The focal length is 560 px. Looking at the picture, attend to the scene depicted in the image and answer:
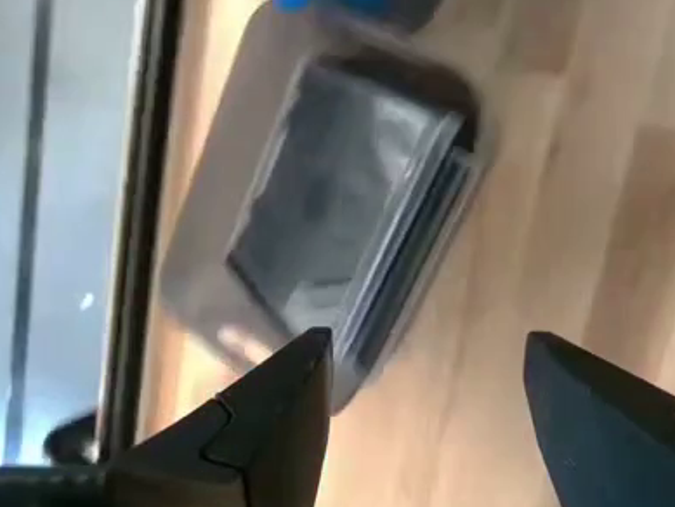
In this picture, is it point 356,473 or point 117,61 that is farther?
point 117,61

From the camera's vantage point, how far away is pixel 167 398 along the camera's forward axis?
453 millimetres

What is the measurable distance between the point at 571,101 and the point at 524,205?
0.06m

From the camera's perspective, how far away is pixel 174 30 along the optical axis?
1.350 ft

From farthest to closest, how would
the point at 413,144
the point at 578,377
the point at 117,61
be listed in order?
1. the point at 117,61
2. the point at 413,144
3. the point at 578,377

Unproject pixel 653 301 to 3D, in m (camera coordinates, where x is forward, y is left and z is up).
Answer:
(0.286, -0.169, -0.026)

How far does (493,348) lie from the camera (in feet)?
1.08

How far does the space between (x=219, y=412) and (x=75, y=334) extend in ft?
6.30

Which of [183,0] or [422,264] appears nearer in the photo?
[422,264]

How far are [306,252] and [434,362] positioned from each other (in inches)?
4.34

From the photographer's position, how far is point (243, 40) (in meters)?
0.38

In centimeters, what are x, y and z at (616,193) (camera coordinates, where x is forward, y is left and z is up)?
(29.1, -15.1, 3.2)

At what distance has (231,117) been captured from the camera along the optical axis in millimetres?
381

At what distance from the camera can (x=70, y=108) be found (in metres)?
1.74

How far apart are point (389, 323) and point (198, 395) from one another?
196mm

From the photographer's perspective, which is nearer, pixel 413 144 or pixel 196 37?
pixel 413 144

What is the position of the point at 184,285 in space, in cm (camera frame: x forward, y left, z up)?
(35.2, 9.2, -2.0)

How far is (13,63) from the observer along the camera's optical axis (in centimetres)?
173.7

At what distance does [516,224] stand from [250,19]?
0.709 ft

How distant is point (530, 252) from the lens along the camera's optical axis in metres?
0.31

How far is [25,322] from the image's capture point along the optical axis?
6.207 ft

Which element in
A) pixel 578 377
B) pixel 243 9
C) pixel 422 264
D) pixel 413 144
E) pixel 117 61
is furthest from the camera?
pixel 117 61

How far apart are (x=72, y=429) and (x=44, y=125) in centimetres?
155.2
